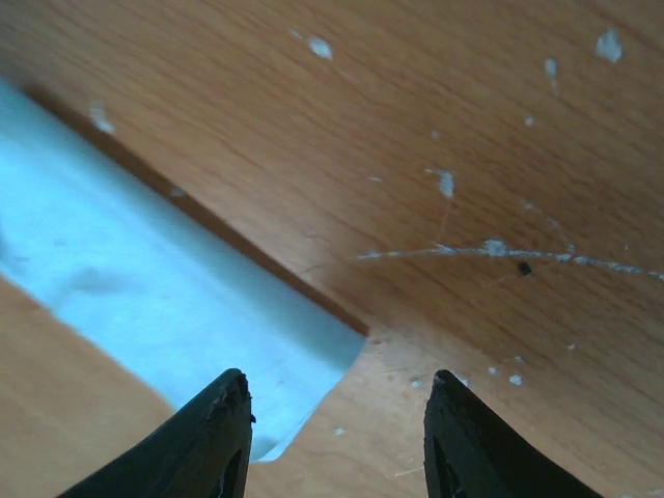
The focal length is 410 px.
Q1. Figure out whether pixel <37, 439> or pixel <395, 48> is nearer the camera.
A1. Pixel <395, 48>, by the look of it.

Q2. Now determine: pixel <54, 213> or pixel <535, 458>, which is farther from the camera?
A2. My answer is pixel <54, 213>.

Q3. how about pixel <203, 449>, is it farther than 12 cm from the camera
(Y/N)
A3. N.

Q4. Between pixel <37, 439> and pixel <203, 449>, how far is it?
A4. Around 15 cm, point to point.

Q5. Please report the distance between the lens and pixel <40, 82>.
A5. It's roughly 13 cm from the lens.

